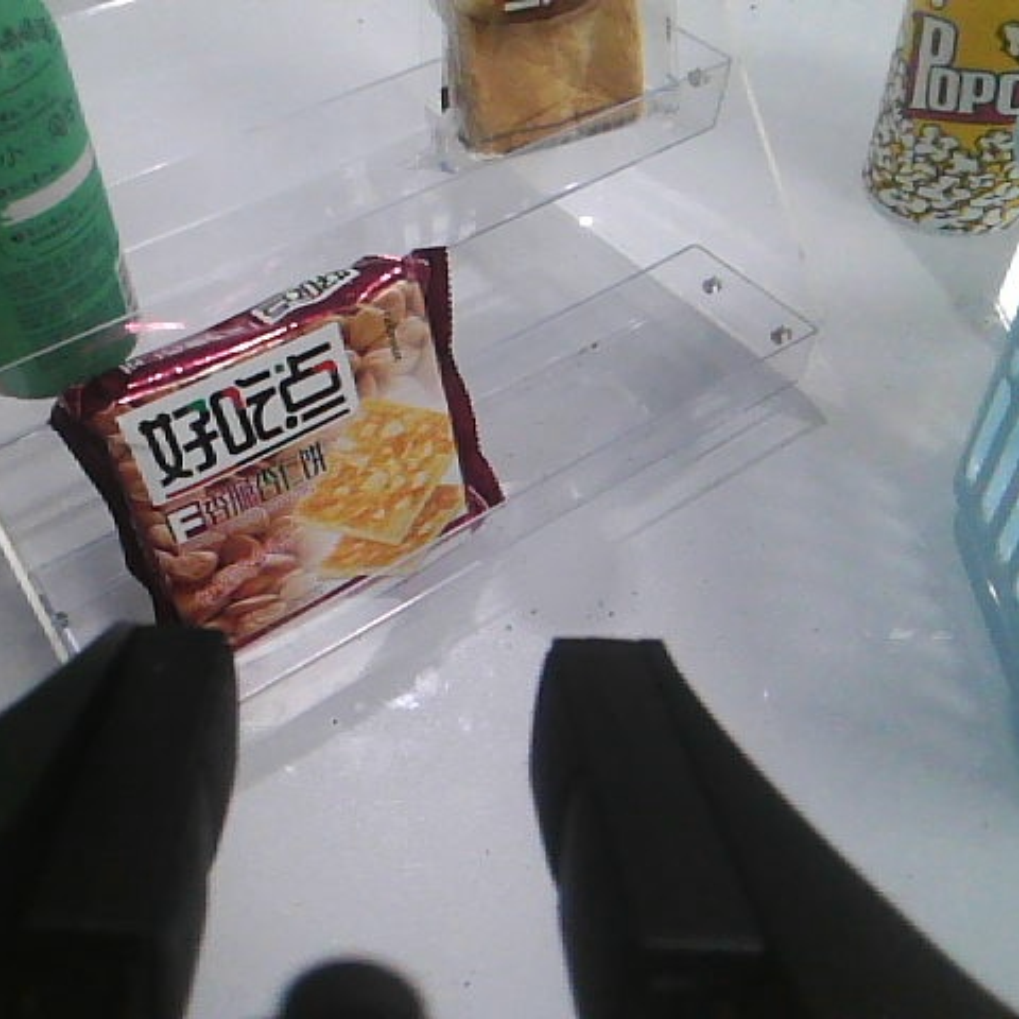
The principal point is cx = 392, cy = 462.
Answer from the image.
Where would the bread be in the camera's coordinate system (x right, y down, z forward)? Give x, y, z in mm.
Answer:
(58, -155, 413)
